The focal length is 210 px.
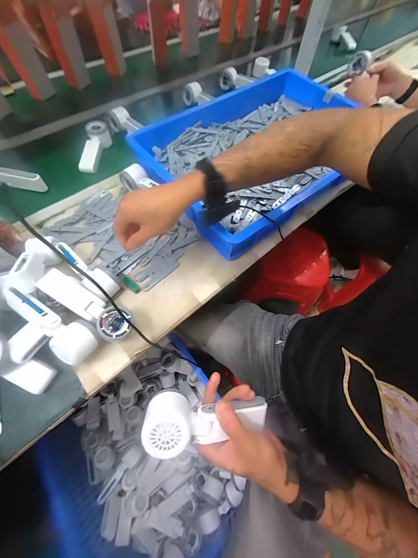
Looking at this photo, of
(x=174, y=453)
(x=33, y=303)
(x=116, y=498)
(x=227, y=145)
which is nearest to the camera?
(x=174, y=453)

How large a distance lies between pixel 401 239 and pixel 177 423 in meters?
0.85

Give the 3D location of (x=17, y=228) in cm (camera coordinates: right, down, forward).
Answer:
(-43.6, -11.5, 48.7)

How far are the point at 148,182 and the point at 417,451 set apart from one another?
2.015 feet

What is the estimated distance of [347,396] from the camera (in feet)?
0.98

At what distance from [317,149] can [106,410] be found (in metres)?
0.92

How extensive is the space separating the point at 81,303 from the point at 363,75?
1052 millimetres

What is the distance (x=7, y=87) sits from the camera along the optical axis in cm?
76.0

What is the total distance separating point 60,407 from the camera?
344 millimetres

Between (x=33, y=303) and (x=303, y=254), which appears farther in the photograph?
(x=303, y=254)

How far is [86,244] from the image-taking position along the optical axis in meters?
0.48

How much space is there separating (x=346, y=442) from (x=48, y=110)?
134.2cm

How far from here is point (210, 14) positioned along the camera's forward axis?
1128mm

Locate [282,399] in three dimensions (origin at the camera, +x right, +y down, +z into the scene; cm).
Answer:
(16.0, 26.2, 46.3)

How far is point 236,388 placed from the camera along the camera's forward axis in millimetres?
298

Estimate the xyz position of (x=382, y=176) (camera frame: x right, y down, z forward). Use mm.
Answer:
(205, -121, 252)

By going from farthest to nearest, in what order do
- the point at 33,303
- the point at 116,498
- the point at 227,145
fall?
the point at 116,498 > the point at 227,145 > the point at 33,303

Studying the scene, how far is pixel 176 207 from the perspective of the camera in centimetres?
31.3

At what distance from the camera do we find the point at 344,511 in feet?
0.86

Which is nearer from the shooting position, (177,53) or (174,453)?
(174,453)

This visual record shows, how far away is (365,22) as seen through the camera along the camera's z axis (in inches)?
52.04

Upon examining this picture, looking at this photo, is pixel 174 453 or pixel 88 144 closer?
pixel 174 453

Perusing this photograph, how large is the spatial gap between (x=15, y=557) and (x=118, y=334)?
59.6 cm
